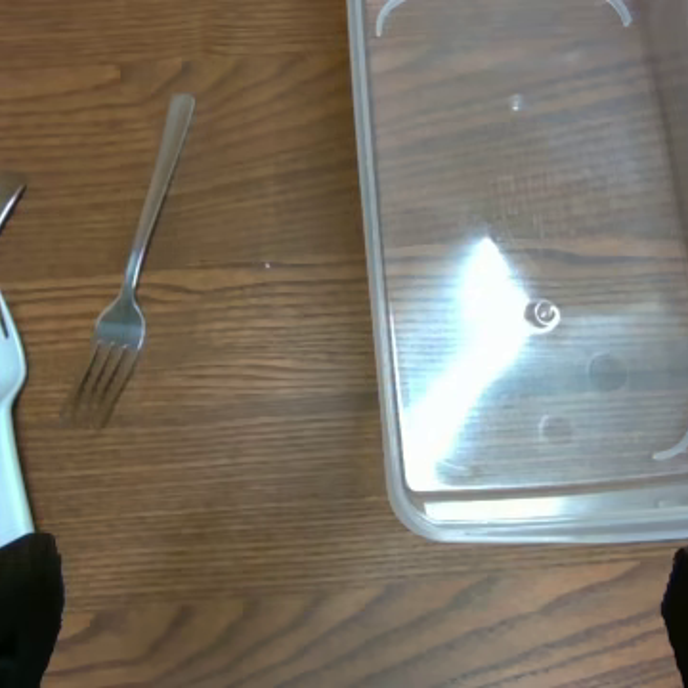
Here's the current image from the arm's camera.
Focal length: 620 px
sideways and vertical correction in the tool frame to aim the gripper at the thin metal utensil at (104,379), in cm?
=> left: 12.7 centimetres, then down: 7.5 centimetres
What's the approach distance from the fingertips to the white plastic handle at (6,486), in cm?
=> approximately 15.6 centimetres
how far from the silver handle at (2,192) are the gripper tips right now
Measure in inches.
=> approximately 12.3 inches
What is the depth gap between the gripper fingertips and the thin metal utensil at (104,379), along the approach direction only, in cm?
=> approximately 19.2 centimetres
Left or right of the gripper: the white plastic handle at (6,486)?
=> left
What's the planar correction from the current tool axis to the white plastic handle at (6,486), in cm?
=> left: 16.6 centimetres, then down: 11.2 centimetres
